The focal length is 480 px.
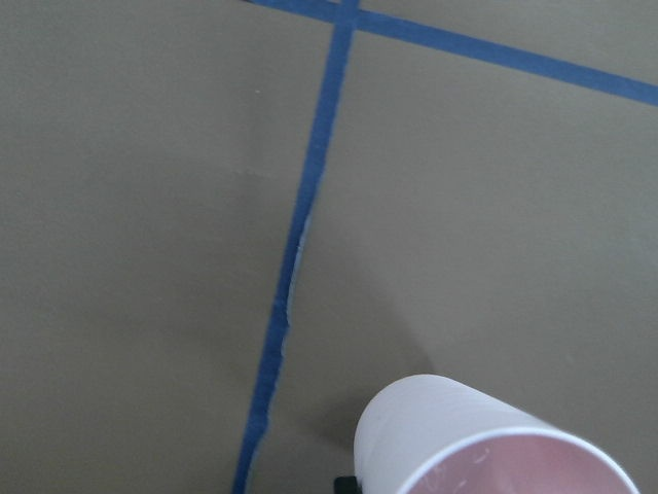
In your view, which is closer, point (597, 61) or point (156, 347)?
point (156, 347)

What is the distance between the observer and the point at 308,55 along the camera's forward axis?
0.729 feet

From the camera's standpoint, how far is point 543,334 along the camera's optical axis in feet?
0.75

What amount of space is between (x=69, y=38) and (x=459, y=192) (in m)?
0.19

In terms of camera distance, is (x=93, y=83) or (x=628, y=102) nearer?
(x=93, y=83)

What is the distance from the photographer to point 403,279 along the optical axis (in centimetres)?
22.4

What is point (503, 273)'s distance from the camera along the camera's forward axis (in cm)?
22.9

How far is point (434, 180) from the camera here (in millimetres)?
227

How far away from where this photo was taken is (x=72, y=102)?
0.21 metres

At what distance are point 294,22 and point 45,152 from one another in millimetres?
126

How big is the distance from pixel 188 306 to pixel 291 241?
0.05 meters

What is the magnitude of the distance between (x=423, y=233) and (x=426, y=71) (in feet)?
0.25

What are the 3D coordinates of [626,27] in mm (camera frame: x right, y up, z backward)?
(149, 112, -239)

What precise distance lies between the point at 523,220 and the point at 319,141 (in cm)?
10.5

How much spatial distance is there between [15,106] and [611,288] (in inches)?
11.36

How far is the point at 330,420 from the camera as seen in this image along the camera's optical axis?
0.22 metres

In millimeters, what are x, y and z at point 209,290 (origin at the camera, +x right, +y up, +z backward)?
(-54, -18, -215)

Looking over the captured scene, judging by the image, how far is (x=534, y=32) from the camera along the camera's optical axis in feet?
0.77

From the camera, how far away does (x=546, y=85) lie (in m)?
0.23

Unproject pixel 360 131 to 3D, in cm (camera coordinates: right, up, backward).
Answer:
(1.4, 5.6, -22.4)
